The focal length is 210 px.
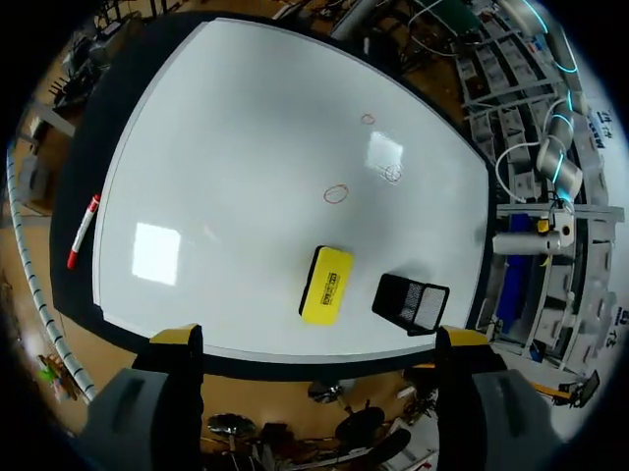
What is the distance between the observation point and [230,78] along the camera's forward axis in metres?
0.224

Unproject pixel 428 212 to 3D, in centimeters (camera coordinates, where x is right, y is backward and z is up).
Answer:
(22.1, -37.9, 5.7)

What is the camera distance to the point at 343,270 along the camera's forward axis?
0.283m

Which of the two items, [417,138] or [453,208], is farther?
[453,208]

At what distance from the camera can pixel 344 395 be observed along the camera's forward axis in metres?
1.293

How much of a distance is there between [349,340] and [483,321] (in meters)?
1.982

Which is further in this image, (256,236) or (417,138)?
(417,138)

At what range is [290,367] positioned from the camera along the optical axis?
29.4cm

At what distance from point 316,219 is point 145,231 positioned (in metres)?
0.245

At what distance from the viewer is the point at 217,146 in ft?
0.767

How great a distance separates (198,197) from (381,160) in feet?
0.968

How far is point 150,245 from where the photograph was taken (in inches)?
8.21

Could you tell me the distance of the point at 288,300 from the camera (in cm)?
28.5

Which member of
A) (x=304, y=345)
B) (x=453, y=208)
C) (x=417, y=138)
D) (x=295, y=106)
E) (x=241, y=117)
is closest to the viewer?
(x=241, y=117)

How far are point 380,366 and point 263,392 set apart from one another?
1.165 meters

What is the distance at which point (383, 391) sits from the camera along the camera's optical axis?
1.445 m

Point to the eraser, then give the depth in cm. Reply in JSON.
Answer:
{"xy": [326, 285], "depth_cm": 27.5}

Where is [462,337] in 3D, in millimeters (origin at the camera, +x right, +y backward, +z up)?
(64, -69, -44)
